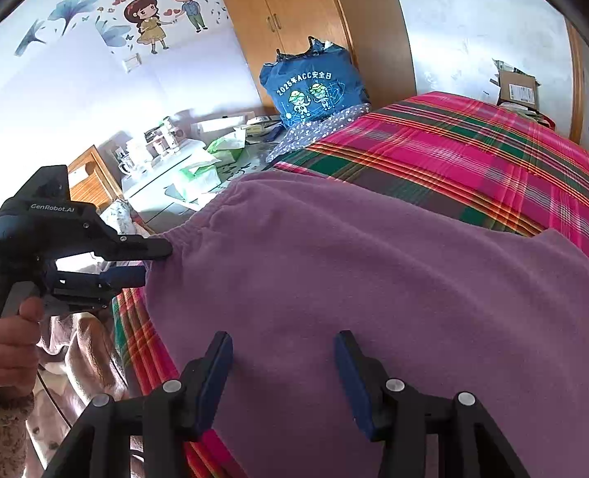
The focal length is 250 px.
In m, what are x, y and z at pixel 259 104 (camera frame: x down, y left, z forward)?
(-0.934, 0.224, 1.548)

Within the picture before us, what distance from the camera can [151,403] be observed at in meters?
0.057

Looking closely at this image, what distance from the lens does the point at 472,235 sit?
13.4 centimetres

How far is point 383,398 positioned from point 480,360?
6.5 centimetres

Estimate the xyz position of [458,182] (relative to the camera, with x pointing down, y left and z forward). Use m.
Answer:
(-0.059, -0.157, 0.203)

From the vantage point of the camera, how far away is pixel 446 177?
21.2 centimetres

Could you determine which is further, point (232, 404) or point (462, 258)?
point (462, 258)

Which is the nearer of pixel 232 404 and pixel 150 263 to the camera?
pixel 232 404

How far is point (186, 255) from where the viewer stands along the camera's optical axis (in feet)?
0.594

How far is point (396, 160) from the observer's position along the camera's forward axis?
251 millimetres

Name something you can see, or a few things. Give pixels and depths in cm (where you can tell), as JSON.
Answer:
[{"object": "garment", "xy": [368, 290], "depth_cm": 12.8}, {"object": "blue printed bag", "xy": [310, 89], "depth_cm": 64.8}, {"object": "plaid sheet", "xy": [471, 146], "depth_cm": 24.6}, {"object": "wooden wardrobe", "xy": [307, 31]}, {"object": "cluttered table", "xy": [188, 163], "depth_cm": 61.7}, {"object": "cardboard box", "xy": [516, 85]}]

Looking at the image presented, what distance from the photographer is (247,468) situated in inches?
3.13

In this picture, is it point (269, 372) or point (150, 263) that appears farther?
point (150, 263)

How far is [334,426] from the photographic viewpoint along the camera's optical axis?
3.44 inches

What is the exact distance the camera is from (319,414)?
92 millimetres

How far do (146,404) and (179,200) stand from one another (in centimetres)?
64.2

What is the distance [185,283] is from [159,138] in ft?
4.045

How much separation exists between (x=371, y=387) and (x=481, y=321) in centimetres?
7.7
